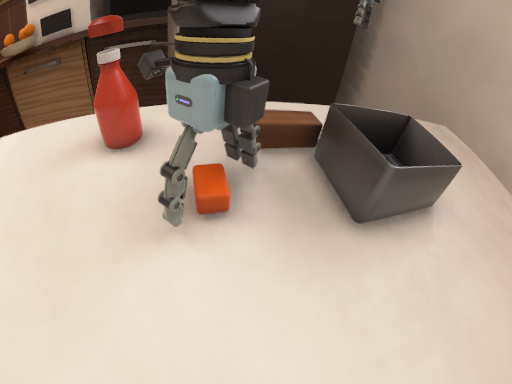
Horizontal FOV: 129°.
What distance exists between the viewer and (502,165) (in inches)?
20.90

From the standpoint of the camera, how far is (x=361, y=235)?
10.49 inches

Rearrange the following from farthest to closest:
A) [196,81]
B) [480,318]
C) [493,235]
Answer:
[493,235], [480,318], [196,81]

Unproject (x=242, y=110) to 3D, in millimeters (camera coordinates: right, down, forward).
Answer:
(-10, -60, 160)

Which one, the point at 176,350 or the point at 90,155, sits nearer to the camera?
the point at 176,350

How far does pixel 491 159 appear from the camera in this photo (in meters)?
0.583

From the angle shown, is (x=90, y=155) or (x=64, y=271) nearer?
(x=64, y=271)

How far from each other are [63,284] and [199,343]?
0.160m

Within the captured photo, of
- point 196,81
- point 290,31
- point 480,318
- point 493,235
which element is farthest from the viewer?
point 290,31

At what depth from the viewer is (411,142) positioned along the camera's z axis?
35.9 cm

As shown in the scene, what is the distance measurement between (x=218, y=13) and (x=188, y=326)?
247mm

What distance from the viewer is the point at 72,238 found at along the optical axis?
20.6 centimetres

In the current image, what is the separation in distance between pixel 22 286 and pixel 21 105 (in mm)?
1989

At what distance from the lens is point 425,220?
30.0cm

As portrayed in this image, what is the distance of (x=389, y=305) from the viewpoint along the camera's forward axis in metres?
0.200

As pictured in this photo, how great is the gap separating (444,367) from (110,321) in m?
0.361

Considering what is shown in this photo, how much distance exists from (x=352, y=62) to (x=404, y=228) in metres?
1.579

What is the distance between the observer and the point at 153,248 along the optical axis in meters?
0.220

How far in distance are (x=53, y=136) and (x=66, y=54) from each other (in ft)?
4.378

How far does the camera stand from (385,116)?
341mm

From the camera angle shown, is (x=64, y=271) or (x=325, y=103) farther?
(x=325, y=103)

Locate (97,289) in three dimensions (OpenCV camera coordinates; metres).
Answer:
(-0.159, 0.098, 0.175)

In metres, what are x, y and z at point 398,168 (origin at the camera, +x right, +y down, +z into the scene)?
(0.151, -0.025, 0.208)
